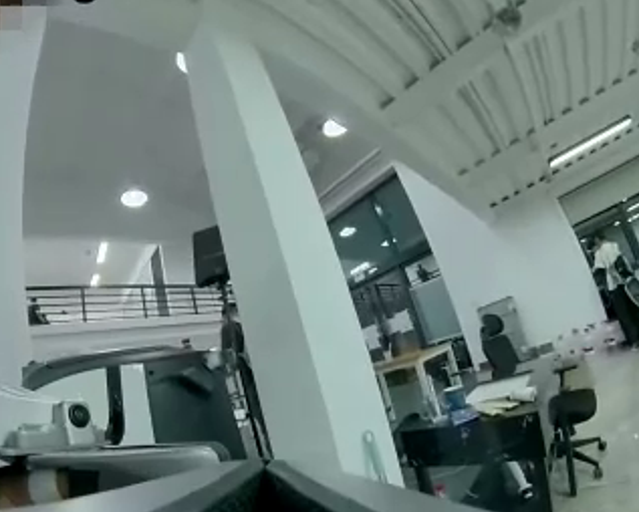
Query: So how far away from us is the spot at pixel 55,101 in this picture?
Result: around 312.2 centimeters
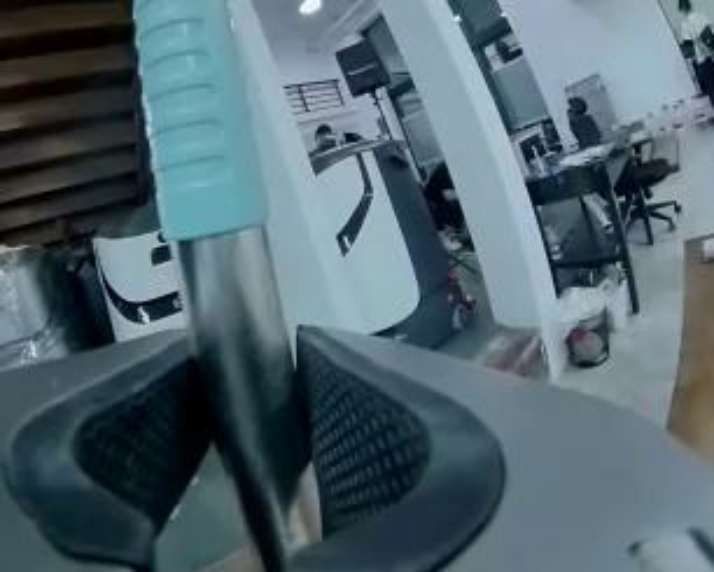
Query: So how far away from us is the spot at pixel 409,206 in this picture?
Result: around 173.4 centimeters
